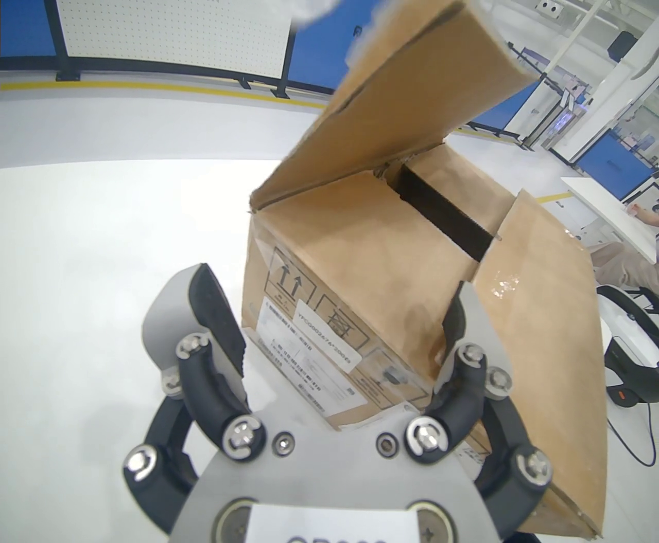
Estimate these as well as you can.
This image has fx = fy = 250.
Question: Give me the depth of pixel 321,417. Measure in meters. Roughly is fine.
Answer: The depth is 0.23 meters.

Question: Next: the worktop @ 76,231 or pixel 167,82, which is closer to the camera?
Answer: the worktop @ 76,231

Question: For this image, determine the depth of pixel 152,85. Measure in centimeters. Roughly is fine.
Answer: I'd say 161 centimeters.

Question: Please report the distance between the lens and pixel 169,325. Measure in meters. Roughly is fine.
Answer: Close to 0.08 meters.

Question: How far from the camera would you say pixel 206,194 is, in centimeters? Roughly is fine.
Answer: Depth: 34 centimeters.

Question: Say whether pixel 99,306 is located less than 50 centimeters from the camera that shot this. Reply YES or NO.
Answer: YES.

